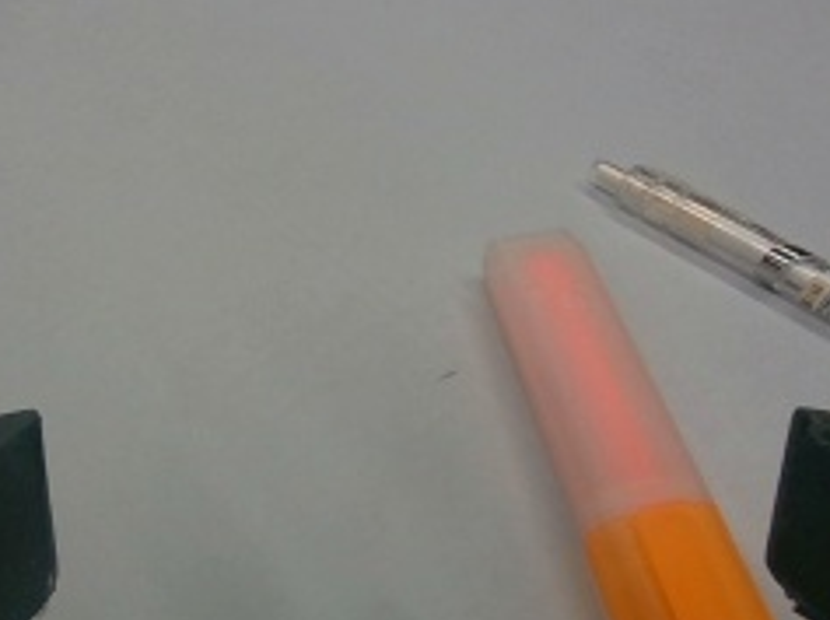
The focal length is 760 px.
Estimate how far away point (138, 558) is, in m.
0.163
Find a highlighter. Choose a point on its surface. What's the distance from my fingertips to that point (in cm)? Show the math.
Where the fingertips would meet: pixel (402, 435), depth ≈ 11.2 cm
Highlighter: pixel (632, 474), depth ≈ 15.4 cm
Ahead = object depth − fingertip depth = 15.4 − 11.2 = 4.2 cm
Right of the fingertips ≈ 5.0 cm
Down from the fingertips ≈ 1.0 cm
Total distance = √(ahead² + right² + down²) = √(4.2² + 5.0² + 1.0²) = 6.6 cm
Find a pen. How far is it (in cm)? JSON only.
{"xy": [828, 295], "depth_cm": 18.8}
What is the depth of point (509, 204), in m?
0.220
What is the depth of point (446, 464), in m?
0.173
